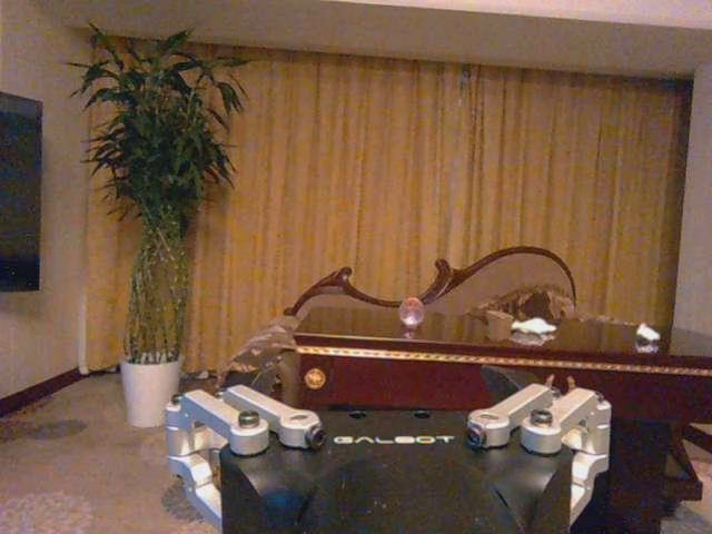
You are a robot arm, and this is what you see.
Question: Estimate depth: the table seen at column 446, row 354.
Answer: In camera coordinates, the table seen at column 446, row 354 has a depth of 37.5 inches.

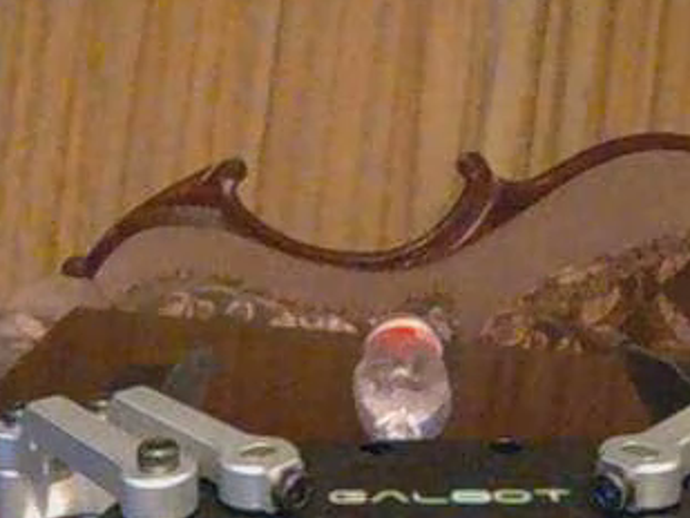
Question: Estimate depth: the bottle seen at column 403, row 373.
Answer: In camera coordinates, the bottle seen at column 403, row 373 has a depth of 23.5 inches.

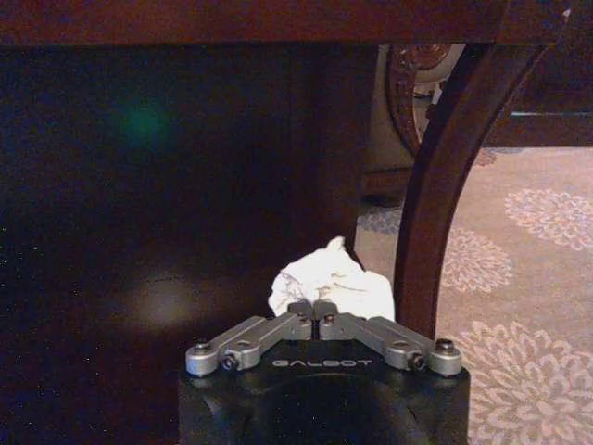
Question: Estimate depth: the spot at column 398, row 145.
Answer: In camera coordinates, the spot at column 398, row 145 has a depth of 47.4 inches.

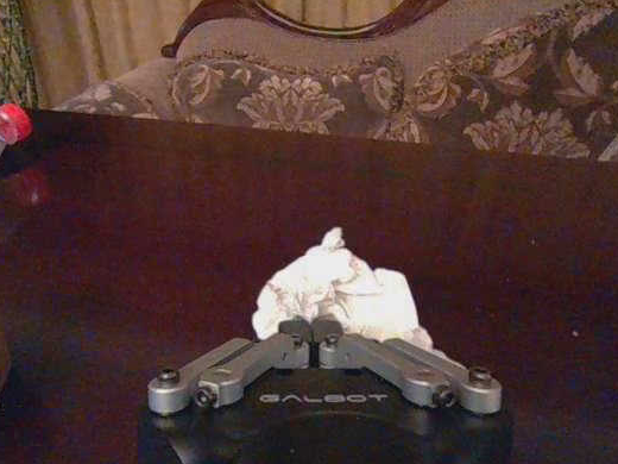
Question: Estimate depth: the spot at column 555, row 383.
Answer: In camera coordinates, the spot at column 555, row 383 has a depth of 8.7 inches.

